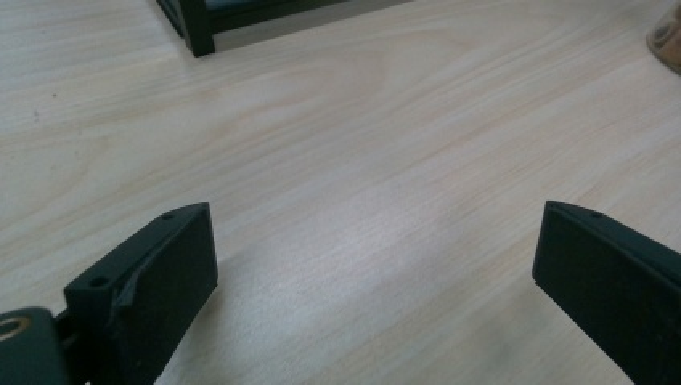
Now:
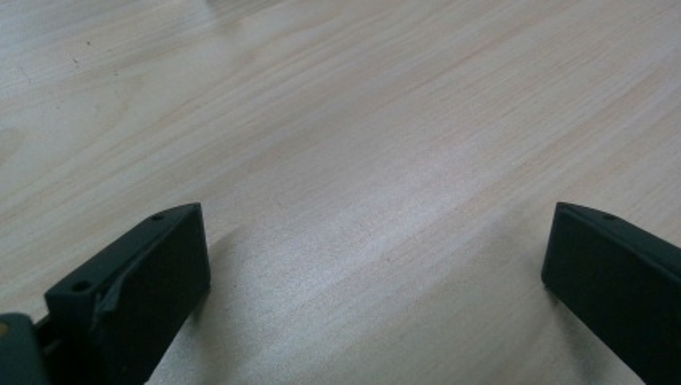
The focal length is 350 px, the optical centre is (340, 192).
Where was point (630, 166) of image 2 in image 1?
hidden
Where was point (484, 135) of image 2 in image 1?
[445, 234]
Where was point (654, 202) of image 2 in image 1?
hidden
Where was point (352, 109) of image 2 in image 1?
[321, 196]
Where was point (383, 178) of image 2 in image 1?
[345, 273]
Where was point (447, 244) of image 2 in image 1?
[402, 350]
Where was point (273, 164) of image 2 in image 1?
[235, 249]
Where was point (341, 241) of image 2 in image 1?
[297, 340]
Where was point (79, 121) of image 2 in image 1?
[29, 181]
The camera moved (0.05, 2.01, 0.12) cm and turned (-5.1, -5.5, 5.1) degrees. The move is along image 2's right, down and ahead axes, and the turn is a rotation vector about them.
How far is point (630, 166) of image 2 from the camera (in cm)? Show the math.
In image 1: hidden, so can't triangulate
Depth ≈ 11.7 cm
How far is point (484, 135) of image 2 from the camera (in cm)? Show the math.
In image 1: (445, 234)
Lens distortion: small
With the camera's turn undone = (445, 234) rotated by (5.1, 5.5, -5.1) degrees = (484, 192)
Shift in y = 192 - 135 = 57 px
Pixels from centre = 192 - 192 = 0 px
Depth = (focal length · move down - pixels from centre · move ahead) / shift = (350 · 2.01 - 0 · 0.12) / 57 = (703.5 - 0) / 57 = 703.5 / 57 = 12.3 cm
